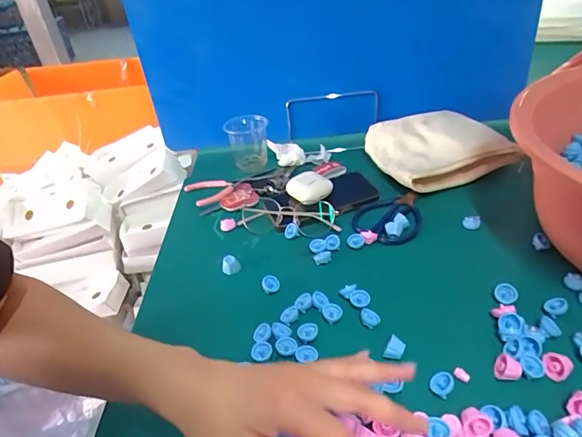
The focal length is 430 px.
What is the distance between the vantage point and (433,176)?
1.788 ft

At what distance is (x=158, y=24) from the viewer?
617 mm

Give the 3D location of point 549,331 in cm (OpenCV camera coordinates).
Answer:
(22.4, 9.8, 37.5)

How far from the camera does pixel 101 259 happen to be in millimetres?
839

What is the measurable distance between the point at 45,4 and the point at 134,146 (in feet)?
4.931

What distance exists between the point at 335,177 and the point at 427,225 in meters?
0.152

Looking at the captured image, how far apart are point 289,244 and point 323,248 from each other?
44 mm

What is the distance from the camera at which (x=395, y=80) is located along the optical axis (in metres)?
0.641

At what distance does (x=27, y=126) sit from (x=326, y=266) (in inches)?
44.95

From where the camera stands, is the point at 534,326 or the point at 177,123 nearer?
the point at 534,326

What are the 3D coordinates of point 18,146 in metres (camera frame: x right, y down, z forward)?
(-0.780, -0.205, 1.237)

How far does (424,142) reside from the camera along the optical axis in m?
0.582

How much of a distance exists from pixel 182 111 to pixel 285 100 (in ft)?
0.547

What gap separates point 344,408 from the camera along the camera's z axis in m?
0.258

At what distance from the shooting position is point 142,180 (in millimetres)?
896

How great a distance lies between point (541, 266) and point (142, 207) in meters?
0.695

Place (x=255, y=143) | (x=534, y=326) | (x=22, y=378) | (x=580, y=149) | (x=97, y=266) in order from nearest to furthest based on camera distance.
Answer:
(x=22, y=378) < (x=534, y=326) < (x=580, y=149) < (x=255, y=143) < (x=97, y=266)

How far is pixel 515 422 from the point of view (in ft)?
1.027

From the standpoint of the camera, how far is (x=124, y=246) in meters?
0.826

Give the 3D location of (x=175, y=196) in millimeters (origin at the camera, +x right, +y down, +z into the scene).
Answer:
(-224, -43, 834)

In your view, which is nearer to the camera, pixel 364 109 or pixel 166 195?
pixel 364 109

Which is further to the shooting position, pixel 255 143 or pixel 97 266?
pixel 97 266

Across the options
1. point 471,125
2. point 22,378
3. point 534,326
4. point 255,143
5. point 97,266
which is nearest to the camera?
point 22,378
